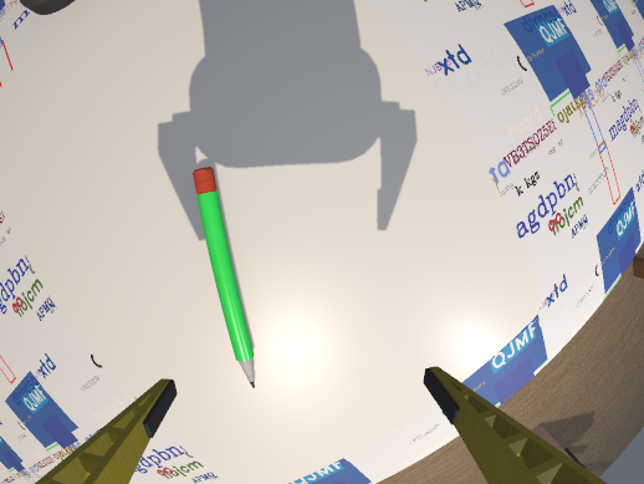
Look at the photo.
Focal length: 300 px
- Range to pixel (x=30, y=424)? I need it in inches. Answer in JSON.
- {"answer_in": 6.3}
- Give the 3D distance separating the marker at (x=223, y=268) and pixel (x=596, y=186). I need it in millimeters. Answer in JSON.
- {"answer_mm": 294}
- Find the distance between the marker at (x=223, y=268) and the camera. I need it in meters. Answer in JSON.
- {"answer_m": 0.149}
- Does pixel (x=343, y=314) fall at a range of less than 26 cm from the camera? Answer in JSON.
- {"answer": true}
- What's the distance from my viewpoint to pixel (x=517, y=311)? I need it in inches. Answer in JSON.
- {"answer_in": 7.4}
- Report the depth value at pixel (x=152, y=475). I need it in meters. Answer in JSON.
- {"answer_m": 0.179}
